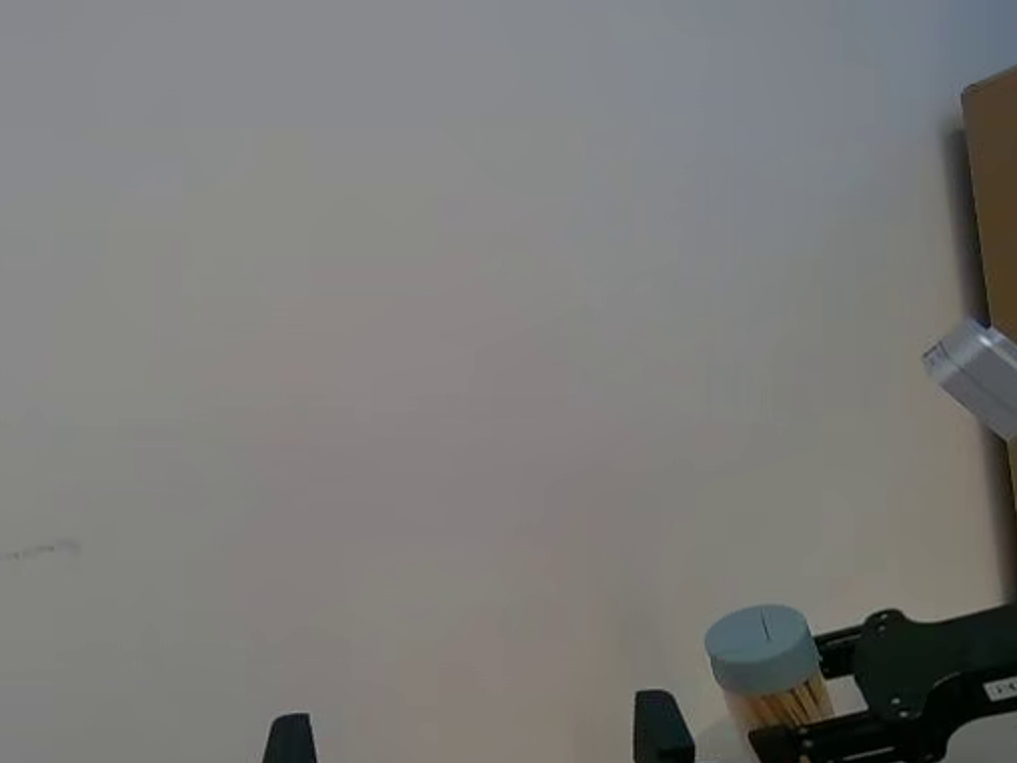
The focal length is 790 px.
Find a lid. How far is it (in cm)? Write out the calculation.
Location: (761, 649)
Edge pixels: (711, 665), (811, 636)
Apparent size = √((811 - 711)² + (665 - 636)²) = 104 px
True size ≈ 4.8 cm
Depth = focal length · true size / apparent size = 790 · 4.8 / 104 = 36.5 cm
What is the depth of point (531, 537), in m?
0.49
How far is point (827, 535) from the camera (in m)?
0.66
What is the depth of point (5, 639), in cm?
33.5
